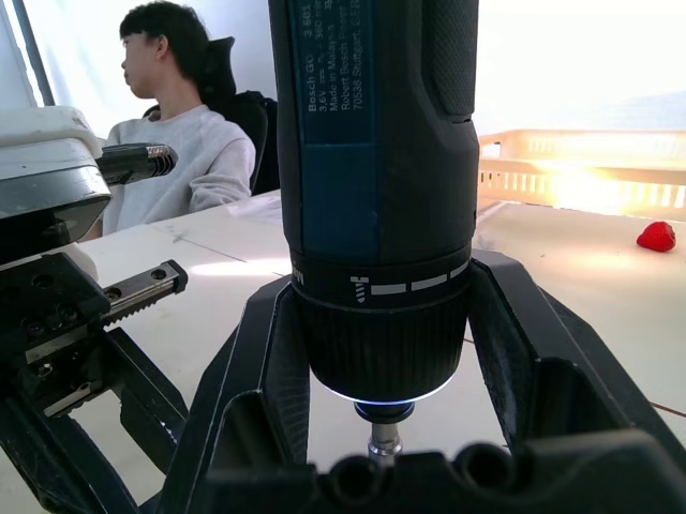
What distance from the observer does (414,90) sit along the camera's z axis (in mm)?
64

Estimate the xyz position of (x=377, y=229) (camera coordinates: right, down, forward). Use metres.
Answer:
(0.006, -0.004, 0.069)

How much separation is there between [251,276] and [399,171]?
1.195 ft

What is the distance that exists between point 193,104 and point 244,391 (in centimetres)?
103.8

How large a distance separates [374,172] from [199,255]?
0.436m

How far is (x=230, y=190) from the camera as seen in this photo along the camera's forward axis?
2.795ft

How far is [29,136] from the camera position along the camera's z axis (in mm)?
95

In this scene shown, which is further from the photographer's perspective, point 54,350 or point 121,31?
point 121,31

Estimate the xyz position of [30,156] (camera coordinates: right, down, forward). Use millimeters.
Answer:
(-73, -23, 95)

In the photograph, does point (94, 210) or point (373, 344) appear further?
point (94, 210)

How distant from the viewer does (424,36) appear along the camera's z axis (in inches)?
2.47

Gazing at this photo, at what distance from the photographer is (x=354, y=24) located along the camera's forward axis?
0.061 meters

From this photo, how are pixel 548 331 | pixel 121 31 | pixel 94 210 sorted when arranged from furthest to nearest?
pixel 121 31 → pixel 94 210 → pixel 548 331

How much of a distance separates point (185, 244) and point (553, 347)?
494 millimetres

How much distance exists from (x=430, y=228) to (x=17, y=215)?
0.092 m

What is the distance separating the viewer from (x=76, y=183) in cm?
10.2

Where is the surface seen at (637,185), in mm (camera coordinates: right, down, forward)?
(256, -61, 359)

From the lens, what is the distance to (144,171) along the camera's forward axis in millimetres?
147

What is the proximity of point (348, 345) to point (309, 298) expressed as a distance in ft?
0.038

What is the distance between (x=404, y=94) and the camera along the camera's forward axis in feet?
0.208

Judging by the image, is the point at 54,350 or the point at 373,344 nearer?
the point at 373,344

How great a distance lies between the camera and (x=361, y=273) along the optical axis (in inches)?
2.83

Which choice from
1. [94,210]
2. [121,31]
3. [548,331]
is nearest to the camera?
[548,331]
